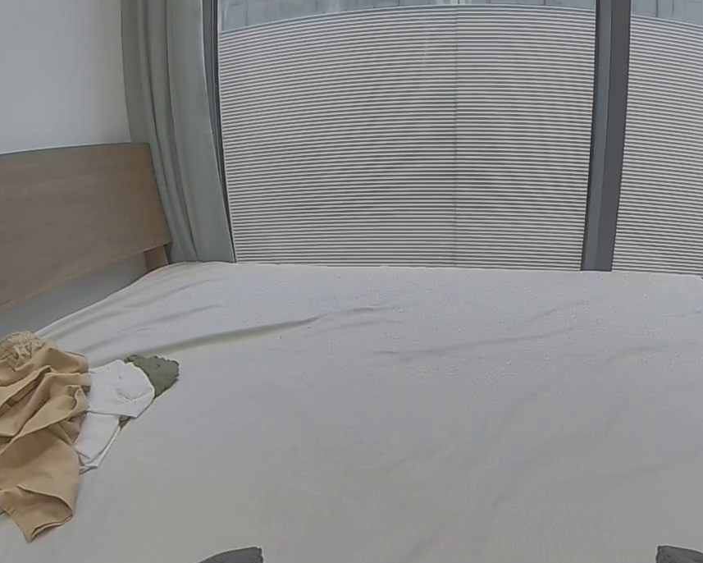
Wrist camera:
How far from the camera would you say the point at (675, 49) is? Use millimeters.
1034 mm.
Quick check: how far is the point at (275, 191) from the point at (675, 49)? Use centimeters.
I'd say 149.4 cm.
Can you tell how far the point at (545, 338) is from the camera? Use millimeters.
Estimated at 772 mm.
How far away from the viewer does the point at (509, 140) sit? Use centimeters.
Depth: 138.2 cm.
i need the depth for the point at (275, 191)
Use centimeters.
166.9 cm or so.
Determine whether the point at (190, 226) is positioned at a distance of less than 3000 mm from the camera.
yes
